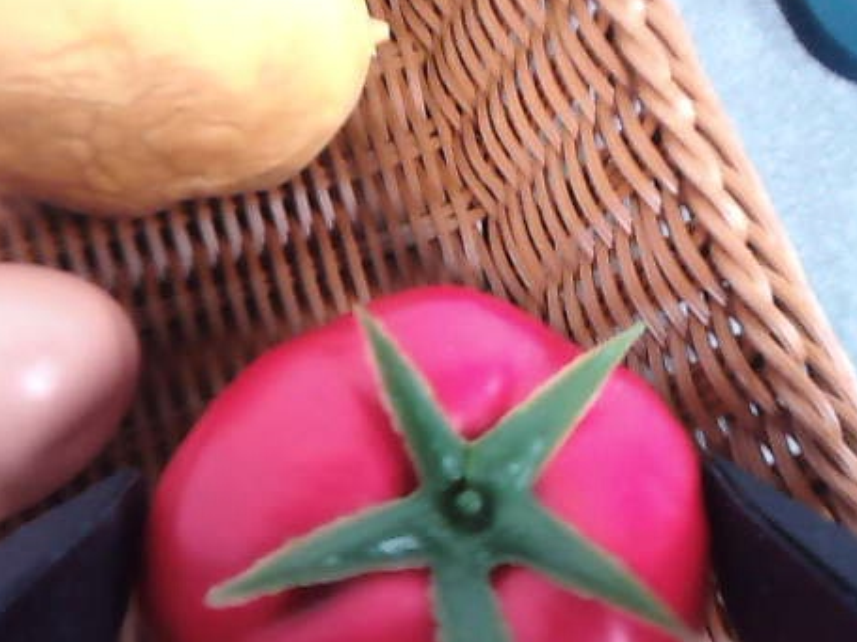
* **in-hand camera vertical offset from the gripper's centerline to the wicker basket located at [601, 168]:** 3.5 cm up
* **the glossy red tomato located at [283, 452] relative offset (hand frame):** 1.9 cm left, 1.4 cm up, 1.4 cm back
* **required lateral move for the wicker basket located at [601, 168]:** right
* **shift to point the gripper at the yellow-orange fruit located at [95, 17]:** 5.4 cm left, 6.2 cm up
* **the wicker basket located at [601, 168] distance along gripper axis:** 5.1 cm
